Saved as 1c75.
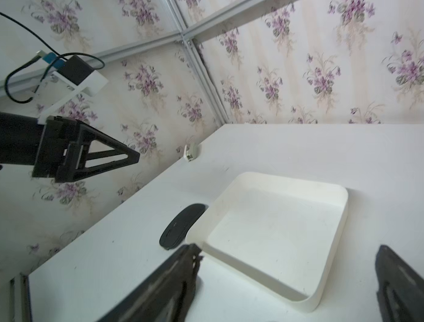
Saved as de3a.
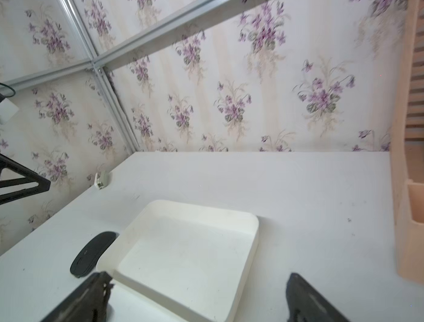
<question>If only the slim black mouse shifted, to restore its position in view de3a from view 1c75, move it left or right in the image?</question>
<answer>left</answer>
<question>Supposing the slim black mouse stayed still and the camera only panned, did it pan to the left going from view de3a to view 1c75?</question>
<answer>yes</answer>
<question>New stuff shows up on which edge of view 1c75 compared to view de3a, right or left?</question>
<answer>left</answer>
